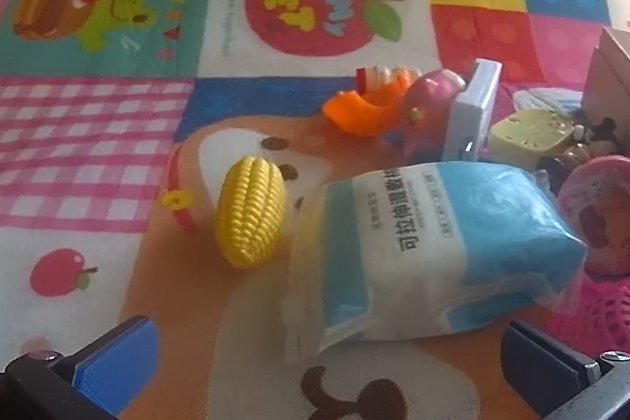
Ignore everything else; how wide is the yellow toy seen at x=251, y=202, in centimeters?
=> 3.0
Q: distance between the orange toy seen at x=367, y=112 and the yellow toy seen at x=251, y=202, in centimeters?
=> 11.1
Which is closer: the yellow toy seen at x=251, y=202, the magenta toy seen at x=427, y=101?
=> yellow toy
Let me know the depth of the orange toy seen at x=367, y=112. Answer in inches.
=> 12.4
